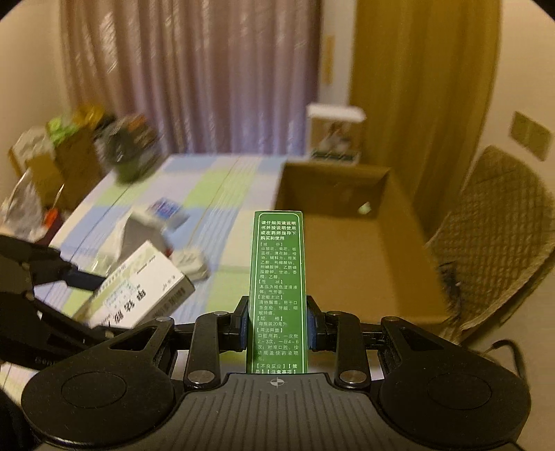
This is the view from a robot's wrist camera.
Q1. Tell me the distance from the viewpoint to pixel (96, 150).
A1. Roughly 1.22 metres

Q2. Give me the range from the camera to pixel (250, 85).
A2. Roughly 1.34 metres

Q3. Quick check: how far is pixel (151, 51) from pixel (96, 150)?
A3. Roughly 0.68 metres

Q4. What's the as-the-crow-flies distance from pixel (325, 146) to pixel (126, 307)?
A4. Roughly 0.55 metres

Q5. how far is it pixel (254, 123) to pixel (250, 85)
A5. Roughly 0.25 metres

